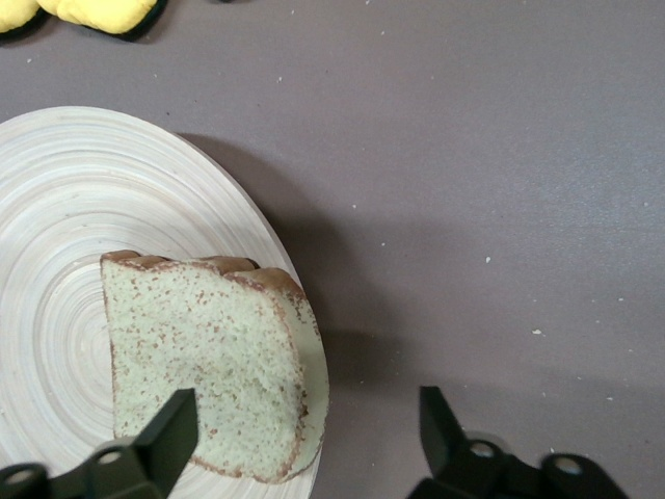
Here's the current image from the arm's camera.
How much more forward travel do the fingers need to be level with the plate at (62, 230)? Answer: 0.095 m along the approach axis.
Find the depth of the bread at (197, 355). Answer: About 0.192 m.
Should you shift left or right to be lined up with the plate at (62, 230)? Answer: Left, judging by the image.
Need the left-right offset of the bread at (197, 355) wrt the fingertips. Answer: 0.055 m left, roughly.
